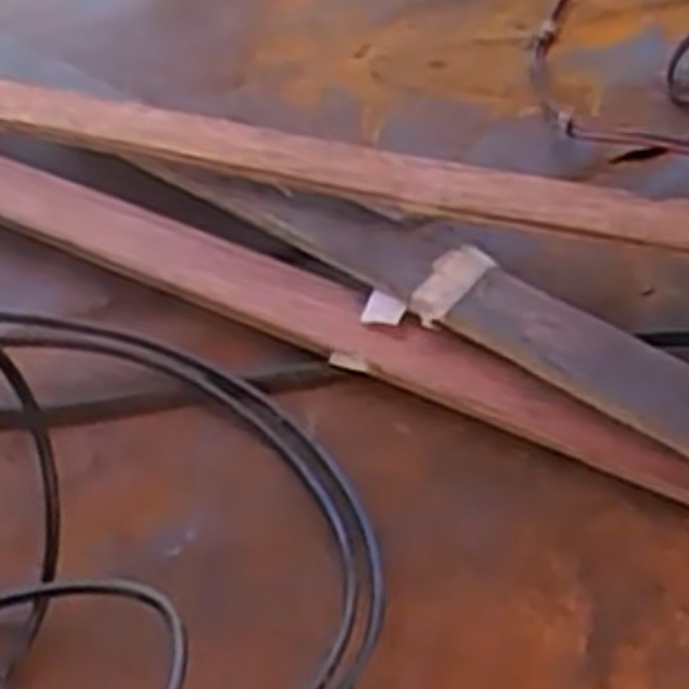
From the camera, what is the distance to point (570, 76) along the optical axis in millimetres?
657

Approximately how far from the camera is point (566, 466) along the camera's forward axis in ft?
1.605

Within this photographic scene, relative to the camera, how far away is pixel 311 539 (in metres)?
0.485

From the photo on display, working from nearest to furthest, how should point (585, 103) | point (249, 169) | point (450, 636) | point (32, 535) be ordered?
point (450, 636) < point (32, 535) < point (249, 169) < point (585, 103)

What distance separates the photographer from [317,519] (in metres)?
0.490

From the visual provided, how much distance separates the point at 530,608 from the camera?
1.504 ft

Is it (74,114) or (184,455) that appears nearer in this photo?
(184,455)

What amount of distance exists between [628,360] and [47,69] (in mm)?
358

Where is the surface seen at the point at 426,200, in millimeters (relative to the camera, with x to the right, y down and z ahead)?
(36, -63, 534)

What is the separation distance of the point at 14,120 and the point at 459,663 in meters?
0.341

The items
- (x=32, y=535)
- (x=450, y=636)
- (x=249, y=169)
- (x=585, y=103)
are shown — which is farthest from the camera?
(x=585, y=103)

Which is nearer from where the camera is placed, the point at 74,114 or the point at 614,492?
the point at 614,492

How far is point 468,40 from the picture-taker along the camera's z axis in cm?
69.3

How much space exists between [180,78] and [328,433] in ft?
0.868

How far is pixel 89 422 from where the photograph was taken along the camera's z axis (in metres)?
0.526

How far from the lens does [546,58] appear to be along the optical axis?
26.48 inches

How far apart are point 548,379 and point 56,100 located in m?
0.285

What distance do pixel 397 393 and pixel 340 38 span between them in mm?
264

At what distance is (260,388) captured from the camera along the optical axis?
1.725 ft

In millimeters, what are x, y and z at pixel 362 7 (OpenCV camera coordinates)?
(10, -196, 710)

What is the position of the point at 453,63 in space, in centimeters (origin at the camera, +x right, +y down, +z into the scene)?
(6.0, -15.7, 68.0)

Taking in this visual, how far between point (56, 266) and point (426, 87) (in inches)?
8.94
